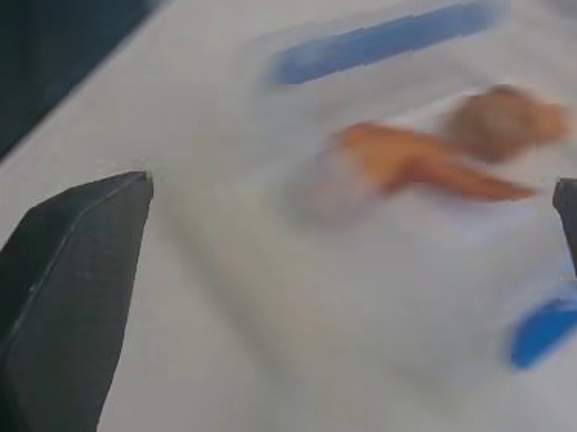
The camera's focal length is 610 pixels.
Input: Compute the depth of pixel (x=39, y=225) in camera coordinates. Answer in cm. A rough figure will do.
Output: 7 centimeters
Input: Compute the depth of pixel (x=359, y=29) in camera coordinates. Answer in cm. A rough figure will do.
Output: 27 centimeters
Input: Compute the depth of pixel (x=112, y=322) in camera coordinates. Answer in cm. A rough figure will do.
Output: 8 centimeters
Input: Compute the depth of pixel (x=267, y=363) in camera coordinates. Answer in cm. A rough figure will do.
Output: 21 centimeters
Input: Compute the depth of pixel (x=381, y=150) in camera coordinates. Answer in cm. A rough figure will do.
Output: 27 centimeters
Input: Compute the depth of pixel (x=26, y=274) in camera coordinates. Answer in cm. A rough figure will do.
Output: 7 centimeters
